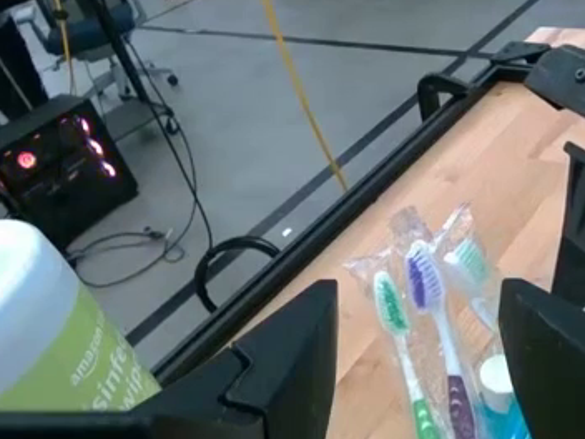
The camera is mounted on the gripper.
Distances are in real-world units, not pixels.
Operator: Checking: how far is pixel (567, 90) from pixel (218, 383)?
Robot: 16.2 cm
Operator: Checking: how far is pixel (208, 398) from pixel (125, 208)?
Robot: 258.7 cm
Operator: Checking: how far is pixel (183, 9) from pixel (228, 152)?
Robot: 302.6 cm
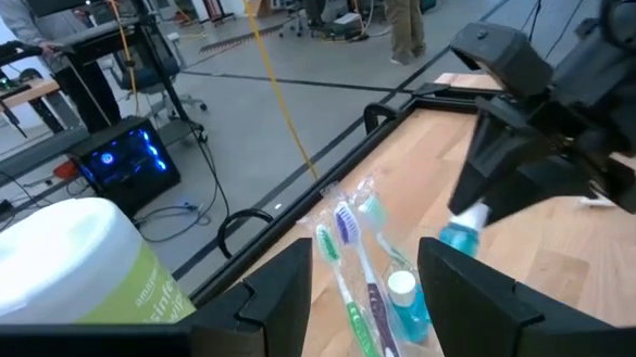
Operator: Checking: how far is pixel (3, 23) from pixel (244, 155)?
Robot: 160.5 cm
Operator: Checking: how far is pixel (138, 132) from pixel (277, 25)?
Robot: 370.6 cm
Operator: Checking: how far is pixel (295, 265) from pixel (171, 71)?
Robot: 319.6 cm
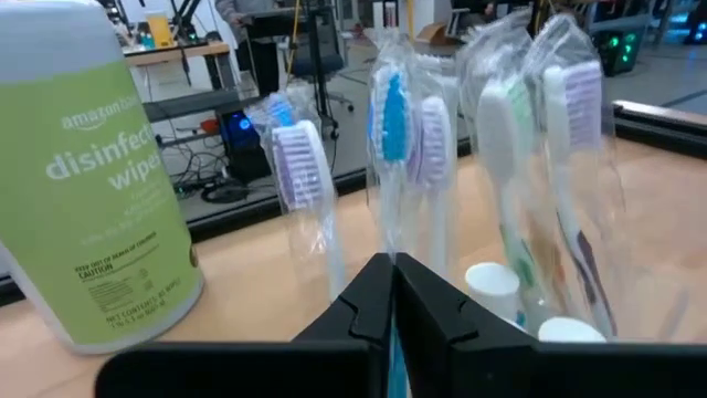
Operator: Checking: how far is pixel (198, 127) from pixel (223, 224)?
Robot: 258.0 cm
Operator: Checking: how far is pixel (215, 72) from pixel (664, 315)?
Robot: 278.8 cm
Operator: Checking: how far is pixel (152, 306) from pixel (397, 116)?
Robot: 23.3 cm
